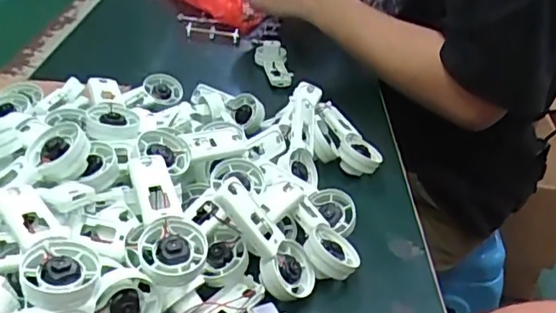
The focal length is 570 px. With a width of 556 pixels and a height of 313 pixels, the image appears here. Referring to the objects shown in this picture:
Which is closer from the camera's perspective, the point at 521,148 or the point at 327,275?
the point at 327,275

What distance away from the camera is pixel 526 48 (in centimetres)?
54.1

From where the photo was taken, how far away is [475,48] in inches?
21.88

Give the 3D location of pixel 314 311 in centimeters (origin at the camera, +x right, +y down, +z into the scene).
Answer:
(2.5, 10.4, 38.0)

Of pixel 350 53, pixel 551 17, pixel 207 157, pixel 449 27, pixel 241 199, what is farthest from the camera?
pixel 350 53

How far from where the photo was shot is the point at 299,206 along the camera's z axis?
415mm

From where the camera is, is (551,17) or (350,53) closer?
(551,17)

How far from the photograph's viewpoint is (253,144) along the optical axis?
468 millimetres

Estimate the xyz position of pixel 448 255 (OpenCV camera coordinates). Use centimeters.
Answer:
(24.0, 14.0, 79.8)

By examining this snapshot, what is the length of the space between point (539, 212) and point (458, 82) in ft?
2.544

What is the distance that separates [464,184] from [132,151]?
49.3cm

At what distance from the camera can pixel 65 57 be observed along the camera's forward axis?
0.839 meters

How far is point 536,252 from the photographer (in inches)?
49.40

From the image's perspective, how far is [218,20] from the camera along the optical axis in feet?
2.529

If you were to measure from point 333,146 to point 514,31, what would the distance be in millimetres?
202

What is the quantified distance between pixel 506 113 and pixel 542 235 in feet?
2.459

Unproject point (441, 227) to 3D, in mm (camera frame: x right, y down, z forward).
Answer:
(220, 96, 765)

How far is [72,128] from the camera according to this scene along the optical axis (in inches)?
14.65

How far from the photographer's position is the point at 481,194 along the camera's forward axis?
2.549ft

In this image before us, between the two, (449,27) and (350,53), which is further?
(350,53)

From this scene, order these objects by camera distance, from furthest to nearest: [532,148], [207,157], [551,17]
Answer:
[532,148] > [551,17] > [207,157]

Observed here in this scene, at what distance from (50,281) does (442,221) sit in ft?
1.896

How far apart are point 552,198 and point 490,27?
0.803m
